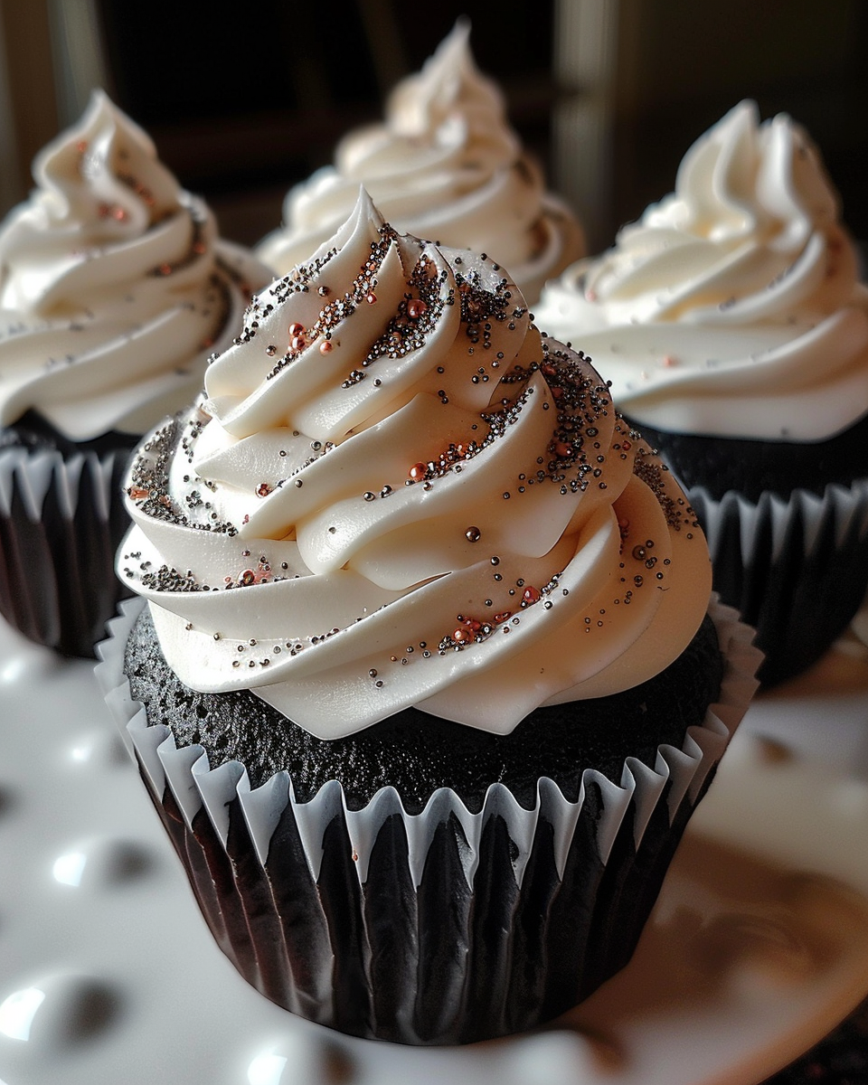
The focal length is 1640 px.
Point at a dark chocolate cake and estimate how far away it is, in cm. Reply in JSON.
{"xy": [433, 738], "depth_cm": 17.7}
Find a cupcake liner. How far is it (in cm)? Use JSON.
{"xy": [428, 878], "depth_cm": 17.9}
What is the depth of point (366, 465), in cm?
17.6
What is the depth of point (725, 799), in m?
0.226
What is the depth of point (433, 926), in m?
0.183
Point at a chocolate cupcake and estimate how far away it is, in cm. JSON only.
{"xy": [417, 649], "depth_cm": 17.5}
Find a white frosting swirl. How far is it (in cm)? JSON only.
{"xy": [409, 505], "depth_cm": 17.3}
